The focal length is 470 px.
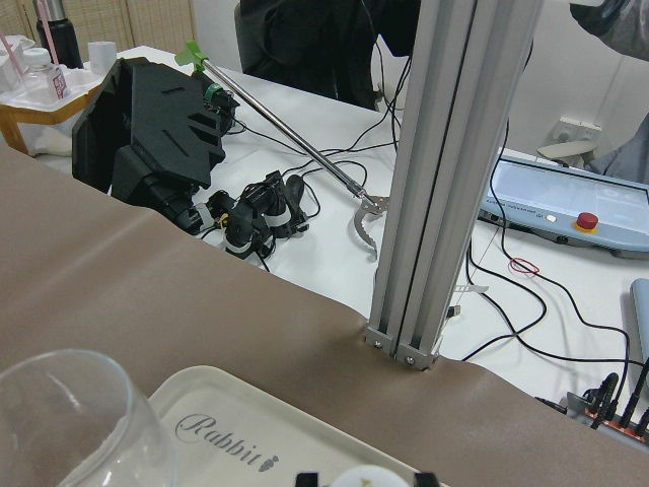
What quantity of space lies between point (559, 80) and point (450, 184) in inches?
80.08

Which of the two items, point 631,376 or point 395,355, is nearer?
point 395,355

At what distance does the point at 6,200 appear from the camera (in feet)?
2.011

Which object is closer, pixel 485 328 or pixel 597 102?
pixel 485 328

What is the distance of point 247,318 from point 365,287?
0.235 metres

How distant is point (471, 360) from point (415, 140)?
0.356 m

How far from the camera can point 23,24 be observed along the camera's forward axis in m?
1.667

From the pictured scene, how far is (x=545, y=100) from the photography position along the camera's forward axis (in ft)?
6.829

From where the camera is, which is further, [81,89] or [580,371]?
[81,89]

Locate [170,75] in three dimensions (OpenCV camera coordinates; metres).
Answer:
(-0.263, -0.282, 0.796)

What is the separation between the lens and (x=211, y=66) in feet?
3.611

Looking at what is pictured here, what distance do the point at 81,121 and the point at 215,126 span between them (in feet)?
0.674

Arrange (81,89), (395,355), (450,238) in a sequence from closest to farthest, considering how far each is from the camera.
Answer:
1. (450,238)
2. (395,355)
3. (81,89)

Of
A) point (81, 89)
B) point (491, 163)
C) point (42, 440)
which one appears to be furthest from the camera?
point (81, 89)

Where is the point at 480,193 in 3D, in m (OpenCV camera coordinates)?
(0.104, -0.033, 0.316)

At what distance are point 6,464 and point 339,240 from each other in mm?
592

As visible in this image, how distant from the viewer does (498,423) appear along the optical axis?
15.58 inches

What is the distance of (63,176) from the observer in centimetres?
66.3

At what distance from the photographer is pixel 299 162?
0.929 metres

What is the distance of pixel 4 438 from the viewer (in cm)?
18.1

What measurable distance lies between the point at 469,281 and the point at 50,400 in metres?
0.592

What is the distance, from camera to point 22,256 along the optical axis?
532 millimetres

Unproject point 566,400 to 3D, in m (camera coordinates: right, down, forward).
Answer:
(0.271, 0.178, 0.527)
